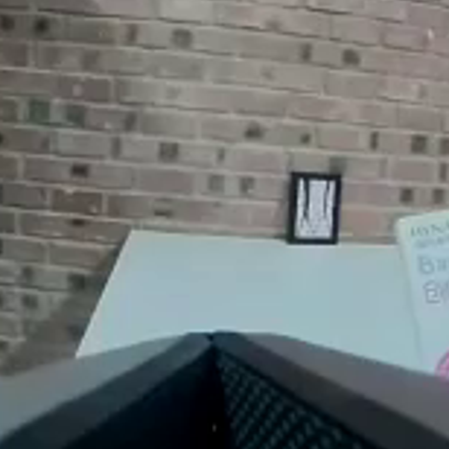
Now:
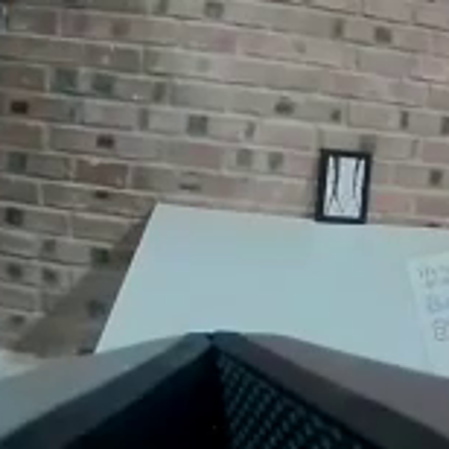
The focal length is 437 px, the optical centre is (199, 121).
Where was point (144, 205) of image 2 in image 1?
[119, 232]
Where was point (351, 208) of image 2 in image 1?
[322, 228]
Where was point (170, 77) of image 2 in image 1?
[141, 105]
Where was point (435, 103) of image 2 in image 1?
[405, 122]
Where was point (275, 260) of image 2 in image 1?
[242, 289]
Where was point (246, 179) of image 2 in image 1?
[218, 203]
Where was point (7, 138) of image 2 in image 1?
out of view
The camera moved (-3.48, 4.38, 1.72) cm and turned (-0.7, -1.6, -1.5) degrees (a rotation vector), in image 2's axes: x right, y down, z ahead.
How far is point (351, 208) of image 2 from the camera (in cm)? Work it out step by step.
In image 1: (322, 228)
Lens distortion: too large to triangulate
Estimated depth ≈ 87.3 cm
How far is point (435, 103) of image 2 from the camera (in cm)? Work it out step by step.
In image 1: (405, 122)
Lens distortion: too large to triangulate
Estimated depth ≈ 89.7 cm
